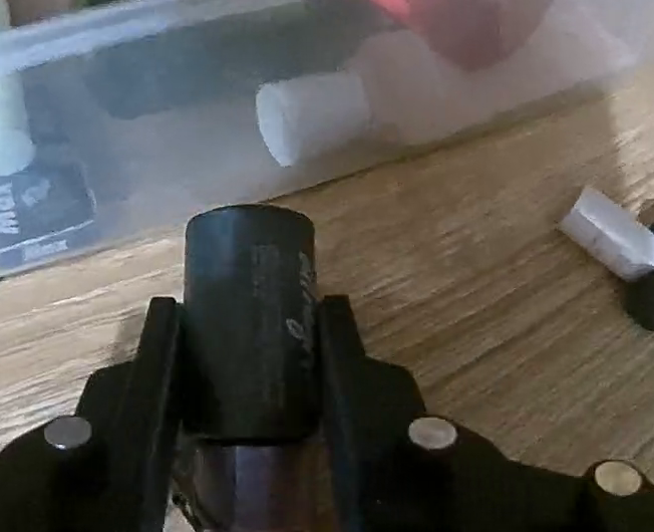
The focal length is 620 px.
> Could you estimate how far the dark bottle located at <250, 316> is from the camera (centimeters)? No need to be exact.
It's roughly 11 cm from the lens.
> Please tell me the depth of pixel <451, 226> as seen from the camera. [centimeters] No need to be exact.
17 cm, roughly.
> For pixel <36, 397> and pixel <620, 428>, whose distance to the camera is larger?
Looks like pixel <620, 428>.
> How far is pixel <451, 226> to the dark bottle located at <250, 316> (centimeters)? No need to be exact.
Just about 8 cm.
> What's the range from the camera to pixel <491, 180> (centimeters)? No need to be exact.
I'd estimate 17 cm.
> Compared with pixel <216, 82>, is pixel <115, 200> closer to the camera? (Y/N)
N
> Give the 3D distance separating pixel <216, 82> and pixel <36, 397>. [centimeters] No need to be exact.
Looks like 8 cm.
